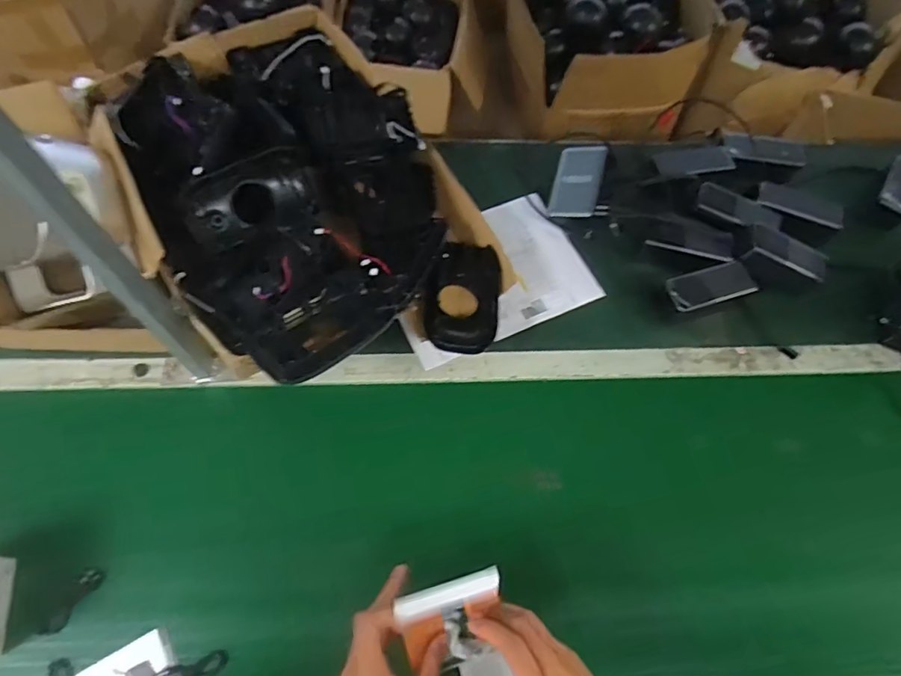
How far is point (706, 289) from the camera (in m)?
0.772
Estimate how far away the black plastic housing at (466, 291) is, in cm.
72.2
